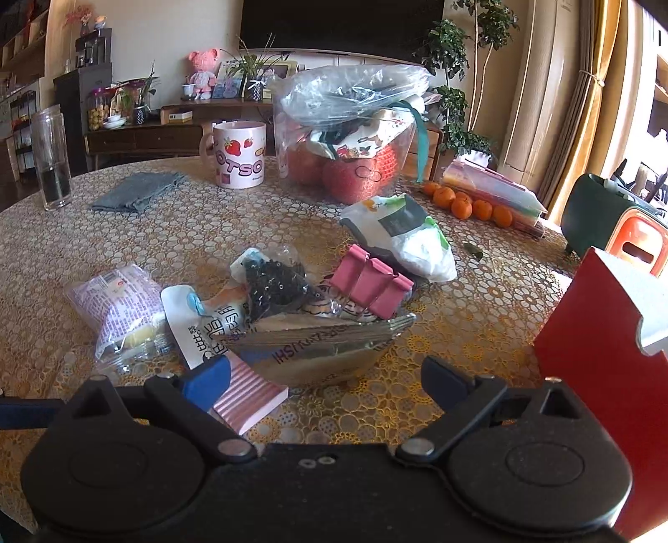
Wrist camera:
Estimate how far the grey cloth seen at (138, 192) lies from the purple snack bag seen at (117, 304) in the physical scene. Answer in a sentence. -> A string stretched from the purple snack bag seen at (117, 304) to the grey cloth seen at (138, 192) would measure 31.0 centimeters.
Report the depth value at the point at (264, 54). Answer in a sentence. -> The distance from the camera to the point at (264, 54) comes out to 152.7 centimeters.
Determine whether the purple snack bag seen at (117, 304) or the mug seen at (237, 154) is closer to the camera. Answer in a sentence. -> Looking at the purple snack bag seen at (117, 304) and the mug seen at (237, 154), the camera sits closer to the purple snack bag.
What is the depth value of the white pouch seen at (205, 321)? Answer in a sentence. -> The depth of the white pouch seen at (205, 321) is 19.9 centimeters.
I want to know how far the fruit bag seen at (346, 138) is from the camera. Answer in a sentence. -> The range from the camera to the fruit bag seen at (346, 138) is 37.3 centimeters.
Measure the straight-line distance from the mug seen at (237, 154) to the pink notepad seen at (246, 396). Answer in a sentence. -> The mug seen at (237, 154) and the pink notepad seen at (246, 396) sit about 35.2 centimeters from each other.
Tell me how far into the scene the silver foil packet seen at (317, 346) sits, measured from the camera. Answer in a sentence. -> The silver foil packet seen at (317, 346) is at a depth of 14.6 centimeters.
